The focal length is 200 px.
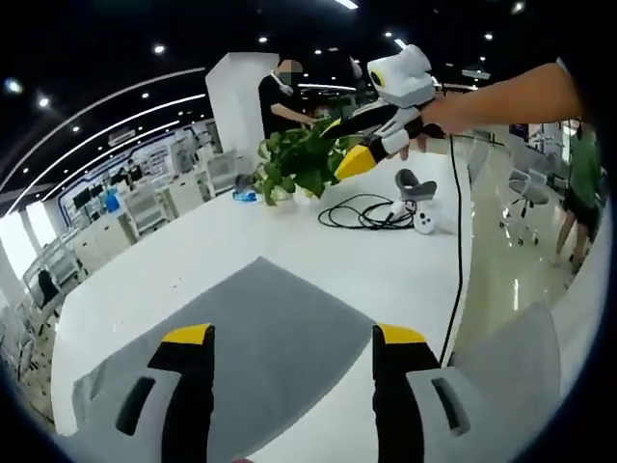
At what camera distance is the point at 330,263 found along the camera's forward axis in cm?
45.9

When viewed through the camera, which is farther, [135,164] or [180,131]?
[180,131]

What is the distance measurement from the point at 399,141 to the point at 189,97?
6.050 meters

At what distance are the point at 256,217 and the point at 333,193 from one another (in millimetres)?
317

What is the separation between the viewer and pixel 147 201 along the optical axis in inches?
78.80

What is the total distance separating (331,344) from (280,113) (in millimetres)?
1586

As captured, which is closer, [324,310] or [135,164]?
[324,310]

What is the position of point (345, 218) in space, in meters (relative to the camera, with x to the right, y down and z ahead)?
(0.133, -0.051, 0.624)

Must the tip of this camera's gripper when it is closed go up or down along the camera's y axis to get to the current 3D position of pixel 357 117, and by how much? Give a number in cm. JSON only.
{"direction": "up", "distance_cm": 22.7}

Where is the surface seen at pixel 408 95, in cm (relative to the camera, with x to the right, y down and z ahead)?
(12.3, -16.2, 17.2)

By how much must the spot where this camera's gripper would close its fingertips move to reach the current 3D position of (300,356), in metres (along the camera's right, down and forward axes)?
(-0.001, 0.138, 0.154)

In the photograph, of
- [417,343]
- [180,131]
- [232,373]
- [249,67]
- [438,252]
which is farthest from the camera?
[180,131]

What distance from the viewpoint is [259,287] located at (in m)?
0.428

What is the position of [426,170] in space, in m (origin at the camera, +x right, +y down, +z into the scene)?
(0.673, -0.351, 0.925)

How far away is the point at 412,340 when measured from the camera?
0.082m

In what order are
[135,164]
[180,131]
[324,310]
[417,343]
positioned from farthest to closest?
[180,131] → [135,164] → [324,310] → [417,343]

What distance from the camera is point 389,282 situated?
37.4cm

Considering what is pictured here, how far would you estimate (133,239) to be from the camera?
2044mm

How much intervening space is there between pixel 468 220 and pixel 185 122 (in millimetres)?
6901

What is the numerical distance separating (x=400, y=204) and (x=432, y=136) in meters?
0.338

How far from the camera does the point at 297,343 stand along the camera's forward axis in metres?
0.300

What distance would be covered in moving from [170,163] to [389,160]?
3.440 meters

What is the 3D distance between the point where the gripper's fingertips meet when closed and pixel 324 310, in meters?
0.246

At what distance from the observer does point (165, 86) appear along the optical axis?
2.756m

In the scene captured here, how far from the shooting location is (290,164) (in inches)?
24.65

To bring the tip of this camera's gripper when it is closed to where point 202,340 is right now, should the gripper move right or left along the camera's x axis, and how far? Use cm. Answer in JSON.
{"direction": "left", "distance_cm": 4.7}

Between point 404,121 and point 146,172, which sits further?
point 146,172
